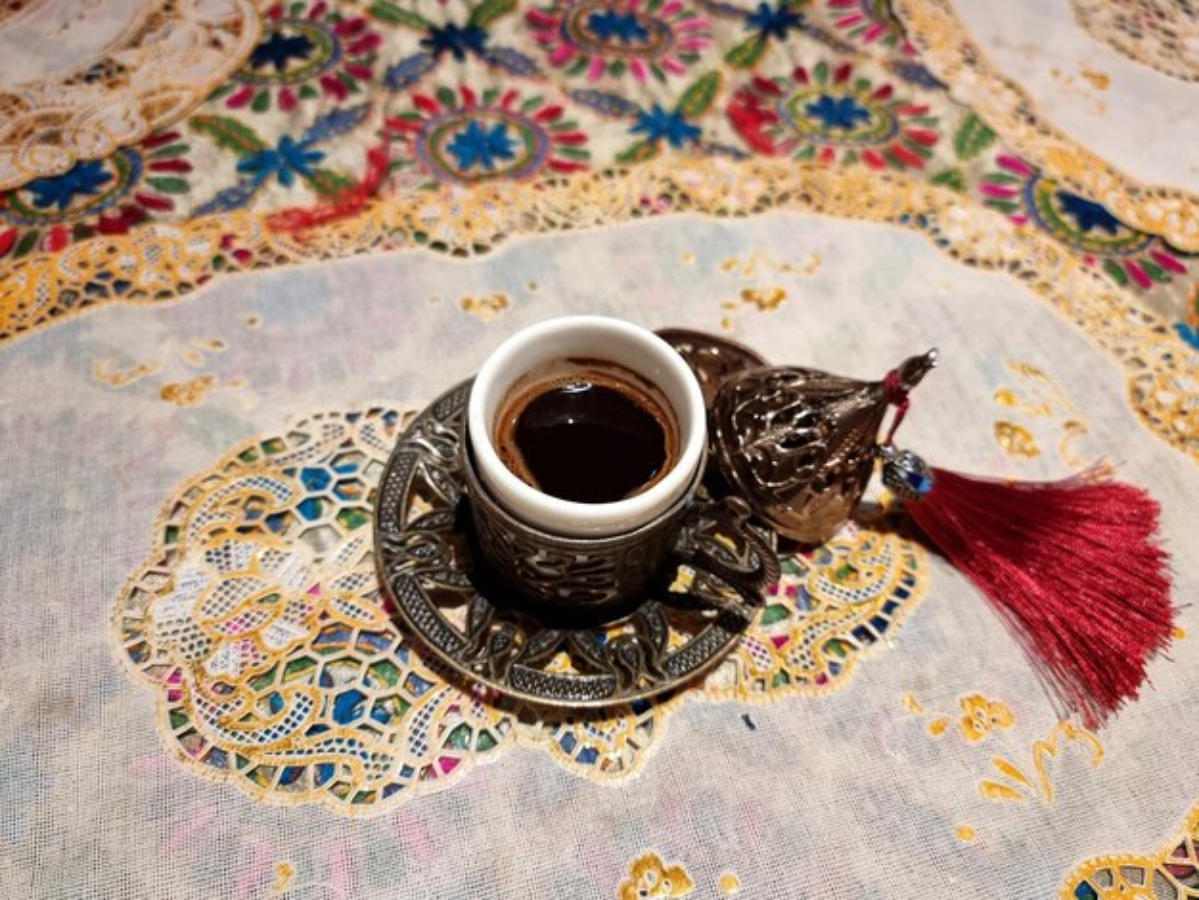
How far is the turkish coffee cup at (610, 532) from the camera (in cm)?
21.9
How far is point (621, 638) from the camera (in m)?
0.23
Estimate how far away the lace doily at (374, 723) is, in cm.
24.3
